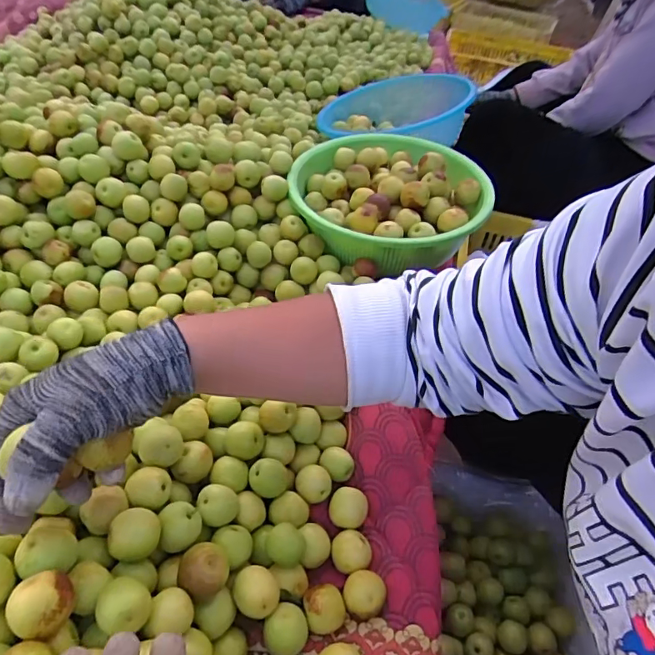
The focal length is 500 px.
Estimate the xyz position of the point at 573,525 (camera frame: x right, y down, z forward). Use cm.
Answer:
(14.5, 11.6, 29.3)

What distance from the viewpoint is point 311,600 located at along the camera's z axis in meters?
0.372

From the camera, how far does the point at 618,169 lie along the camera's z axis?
104.6 cm

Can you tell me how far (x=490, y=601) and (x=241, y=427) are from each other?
388mm

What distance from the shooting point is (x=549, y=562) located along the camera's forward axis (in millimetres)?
635

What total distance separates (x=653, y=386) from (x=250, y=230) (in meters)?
0.513

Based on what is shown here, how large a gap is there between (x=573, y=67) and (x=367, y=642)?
1.402 m

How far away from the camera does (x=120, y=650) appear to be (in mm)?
247

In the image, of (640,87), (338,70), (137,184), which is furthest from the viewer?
(338,70)

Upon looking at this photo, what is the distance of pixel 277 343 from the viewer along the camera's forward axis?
1.132 feet

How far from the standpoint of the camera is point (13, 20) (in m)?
1.355

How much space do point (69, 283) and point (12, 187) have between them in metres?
0.171

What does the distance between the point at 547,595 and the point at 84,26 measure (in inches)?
52.39

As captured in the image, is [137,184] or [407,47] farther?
[407,47]

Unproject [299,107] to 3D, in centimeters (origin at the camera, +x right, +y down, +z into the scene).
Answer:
(-5.7, -44.6, 100.5)

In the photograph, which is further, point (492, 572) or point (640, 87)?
point (640, 87)

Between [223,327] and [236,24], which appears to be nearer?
[223,327]

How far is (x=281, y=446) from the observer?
448 millimetres

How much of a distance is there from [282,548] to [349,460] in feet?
0.337

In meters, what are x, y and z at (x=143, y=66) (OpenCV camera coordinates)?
(-0.377, -0.535, 1.012)

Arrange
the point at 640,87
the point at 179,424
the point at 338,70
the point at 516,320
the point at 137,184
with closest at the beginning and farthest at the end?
the point at 516,320 < the point at 179,424 < the point at 137,184 < the point at 640,87 < the point at 338,70

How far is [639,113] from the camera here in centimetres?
100.6

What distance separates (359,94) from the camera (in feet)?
3.220
